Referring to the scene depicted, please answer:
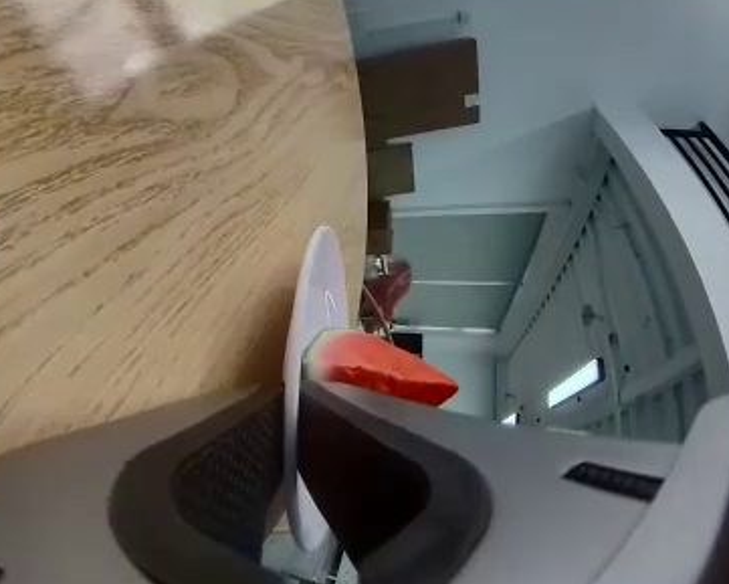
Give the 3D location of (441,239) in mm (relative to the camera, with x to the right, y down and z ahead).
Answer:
(881, -576, 3472)

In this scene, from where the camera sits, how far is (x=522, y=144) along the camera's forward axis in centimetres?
234.0

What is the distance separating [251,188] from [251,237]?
0.73 inches

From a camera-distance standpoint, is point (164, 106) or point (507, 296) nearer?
point (164, 106)

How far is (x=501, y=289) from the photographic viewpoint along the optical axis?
4.135m

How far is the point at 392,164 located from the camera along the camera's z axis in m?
2.627

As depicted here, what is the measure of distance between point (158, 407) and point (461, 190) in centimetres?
311.9

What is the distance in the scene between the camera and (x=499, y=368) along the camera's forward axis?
15.359 ft

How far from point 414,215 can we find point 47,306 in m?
3.306

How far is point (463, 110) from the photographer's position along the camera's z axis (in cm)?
198.3

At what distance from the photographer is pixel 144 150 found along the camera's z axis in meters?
0.053

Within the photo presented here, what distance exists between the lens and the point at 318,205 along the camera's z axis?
0.178 metres

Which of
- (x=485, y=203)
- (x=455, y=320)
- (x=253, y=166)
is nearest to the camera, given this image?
(x=253, y=166)

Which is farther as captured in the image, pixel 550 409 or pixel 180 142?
pixel 550 409

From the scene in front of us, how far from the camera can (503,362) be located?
469.2cm

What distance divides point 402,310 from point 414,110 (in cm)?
328.5

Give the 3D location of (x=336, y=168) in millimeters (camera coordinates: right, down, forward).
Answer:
(-19, -93, 218)

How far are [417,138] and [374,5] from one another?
1.116 meters

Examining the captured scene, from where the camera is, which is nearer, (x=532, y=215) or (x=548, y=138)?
(x=548, y=138)

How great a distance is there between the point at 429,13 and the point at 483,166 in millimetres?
1384

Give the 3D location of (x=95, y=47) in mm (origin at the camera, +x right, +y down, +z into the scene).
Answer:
(-54, -50, 34)

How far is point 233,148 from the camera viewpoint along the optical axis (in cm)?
8.9

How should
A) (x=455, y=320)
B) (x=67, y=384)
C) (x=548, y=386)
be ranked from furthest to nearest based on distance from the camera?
(x=455, y=320) > (x=548, y=386) > (x=67, y=384)
